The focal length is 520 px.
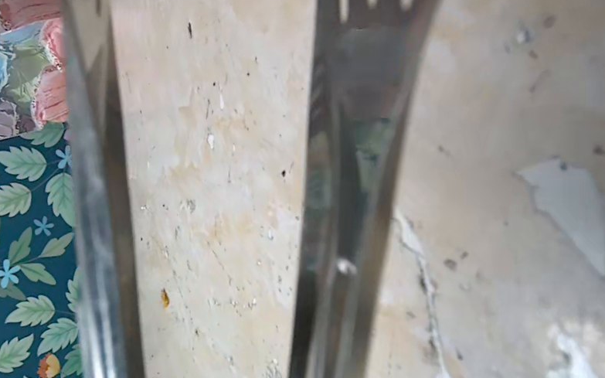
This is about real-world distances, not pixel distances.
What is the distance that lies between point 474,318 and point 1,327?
78.2cm

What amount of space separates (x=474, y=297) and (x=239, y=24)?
0.119 m

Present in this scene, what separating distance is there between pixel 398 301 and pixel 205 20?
0.133 meters

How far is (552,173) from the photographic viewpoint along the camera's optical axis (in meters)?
0.100

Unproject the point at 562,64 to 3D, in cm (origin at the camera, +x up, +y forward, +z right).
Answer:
(1.8, 9.6, 4.1)

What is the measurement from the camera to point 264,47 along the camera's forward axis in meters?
0.176

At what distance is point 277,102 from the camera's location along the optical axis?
175 mm

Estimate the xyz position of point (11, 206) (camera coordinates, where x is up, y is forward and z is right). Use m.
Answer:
(-0.023, 0.692, -0.424)

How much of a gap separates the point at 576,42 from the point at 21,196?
29.72 inches

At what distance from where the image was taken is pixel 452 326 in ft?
0.412

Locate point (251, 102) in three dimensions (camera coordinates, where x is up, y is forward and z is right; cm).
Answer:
(2.9, 19.1, -2.0)

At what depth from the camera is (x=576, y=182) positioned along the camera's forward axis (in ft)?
0.319

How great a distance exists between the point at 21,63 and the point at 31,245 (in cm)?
47.1

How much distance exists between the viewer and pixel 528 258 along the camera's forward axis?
0.107m

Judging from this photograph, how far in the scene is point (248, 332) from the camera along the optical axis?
9.10 inches

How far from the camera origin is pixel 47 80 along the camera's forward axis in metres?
0.339

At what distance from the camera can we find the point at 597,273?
0.317ft
